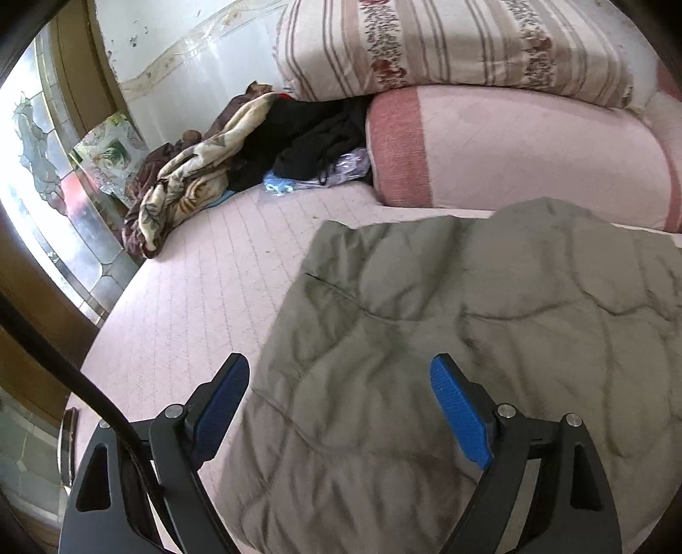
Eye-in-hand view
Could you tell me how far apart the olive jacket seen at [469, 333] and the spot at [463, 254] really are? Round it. 6 cm
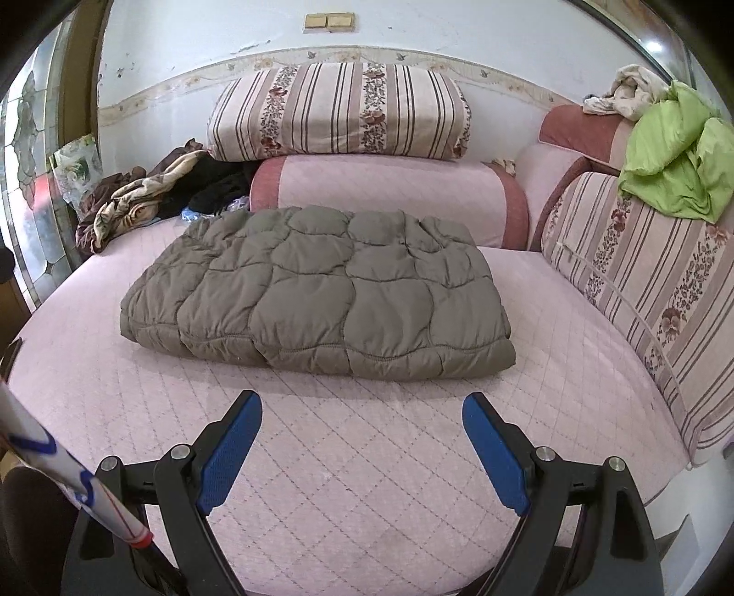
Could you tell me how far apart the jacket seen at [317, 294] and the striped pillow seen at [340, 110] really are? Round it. 61 cm
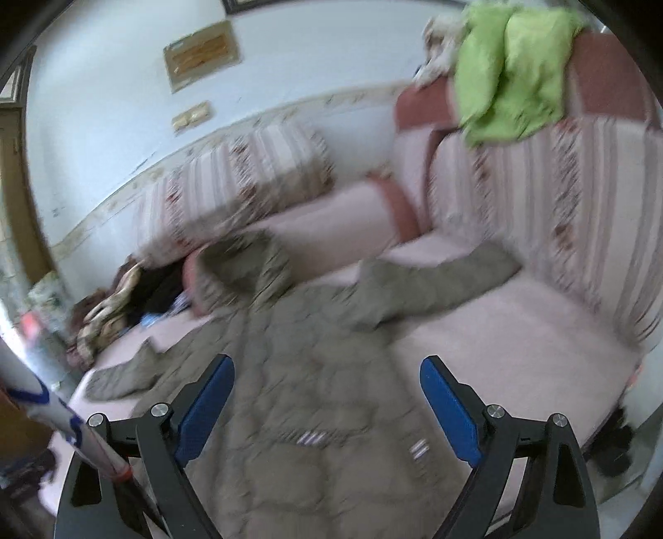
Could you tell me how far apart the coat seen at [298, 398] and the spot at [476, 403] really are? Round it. 30 cm
